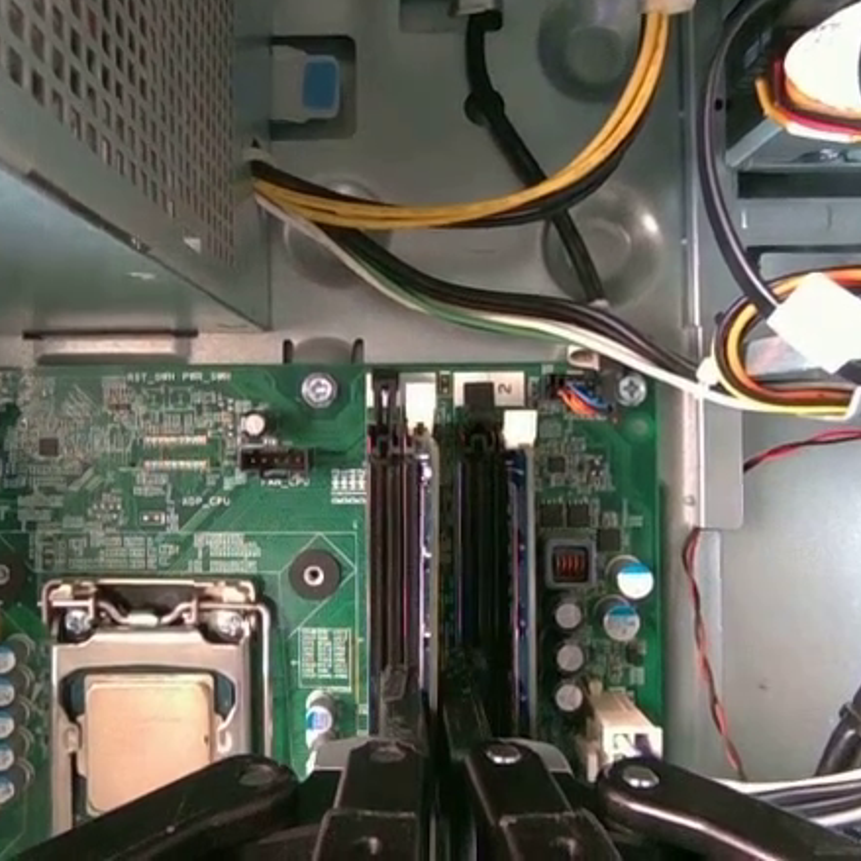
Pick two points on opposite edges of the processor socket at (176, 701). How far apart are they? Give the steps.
Actual size ≈ 5.0 cm
Edge pixels: (52, 707), (271, 697)
Size in the image = √((271 − 52)² + (707 − 697)²) = 219 px
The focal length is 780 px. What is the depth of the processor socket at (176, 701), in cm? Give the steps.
Distance = focal length × actual size / size in the image = 780 × 5.0 / 219 = 17.8 cm
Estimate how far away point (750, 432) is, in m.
0.192
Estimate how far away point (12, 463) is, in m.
0.185
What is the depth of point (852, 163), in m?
0.180
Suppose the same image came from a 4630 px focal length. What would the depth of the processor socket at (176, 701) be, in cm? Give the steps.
Distance = focal length × actual size / size in the image = 4630 × 5.0 / 219 = 105.7 cm
